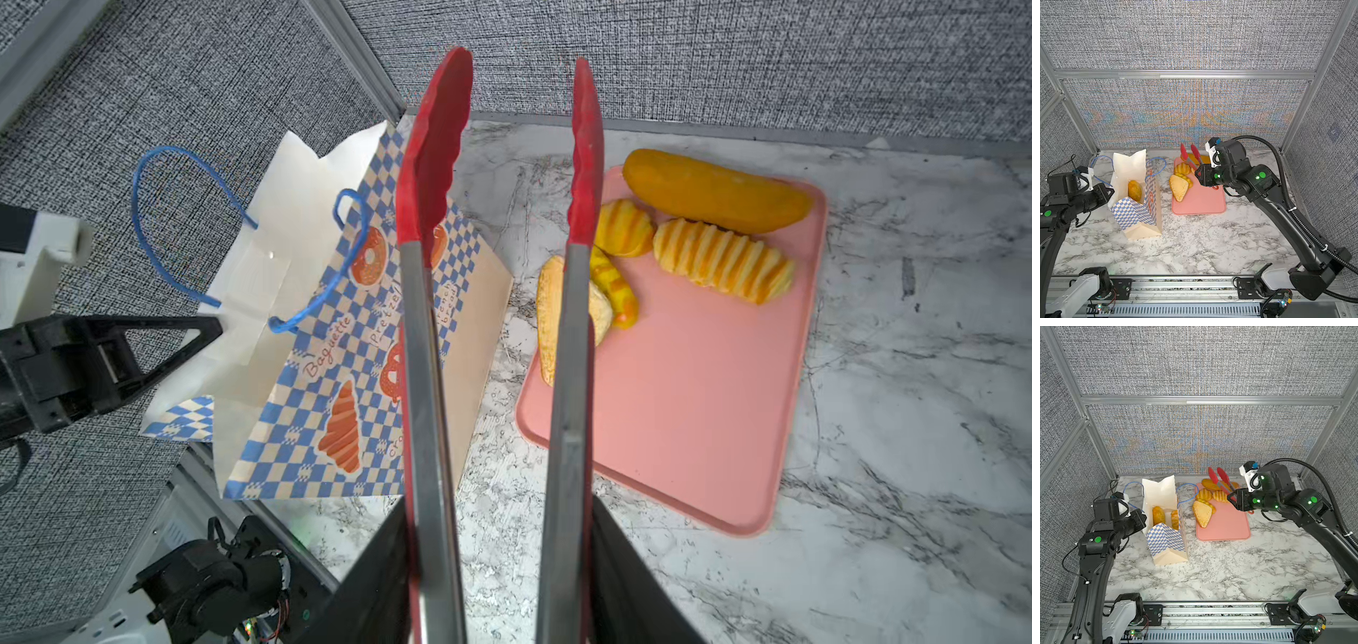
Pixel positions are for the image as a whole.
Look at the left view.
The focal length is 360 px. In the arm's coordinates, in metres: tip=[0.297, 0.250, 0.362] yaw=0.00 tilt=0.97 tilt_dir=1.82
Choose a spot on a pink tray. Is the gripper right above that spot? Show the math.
Pink tray: pixel (697, 417)
Going straight down, the gripper lands at: (496, 515)
Gap right in the image ≈ 0.104 m
Gap up in the image ≈ 0.074 m
Image right, in the arm's axes = (cos(yaw), sin(yaw)) = (cos(0.00), sin(0.00)) = (1.000, 0.000)
Image up, in the arm's axes = (-sin(yaw), cos(yaw)) = (0.000, 1.000)
Move = gap right * image right + gap up * image up = 0.104 * (1.000, 0.000) + 0.074 * (0.000, 1.000) = (0.104, 0.074) m
Goal = tip + move = (0.297, 0.250) + (0.104, 0.074) = (0.401, 0.324) m
Distance to move = sqrt(0.104^2 + 0.074^2) = 0.128 m
Lined up (within 0.02 m)? 0.128 >= 0.02, so no
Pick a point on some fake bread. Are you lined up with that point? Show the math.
Fake bread: pixel (723, 261)
Going straight down, the gripper lands at: (496, 515)
Gap right in the image ≈ 0.158 m
Gap up in the image ≈ 0.220 m
Image right, in the arm's axes = (cos(yaw), sin(yaw)) = (cos(0.00), sin(0.00)) = (1.000, 0.000)
Image up, in the arm's axes = (-sin(yaw), cos(yaw)) = (0.000, 1.000)
Move = gap right * image right + gap up * image up = 0.158 * (1.000, 0.000) + 0.220 * (0.000, 1.000) = (0.158, 0.220) m
Goal = tip + move = (0.297, 0.250) + (0.158, 0.220) = (0.455, 0.470) m
Distance to move = sqrt(0.158^2 + 0.220^2) = 0.271 m
Lined up (within 0.02 m)? 0.271 >= 0.02, so no
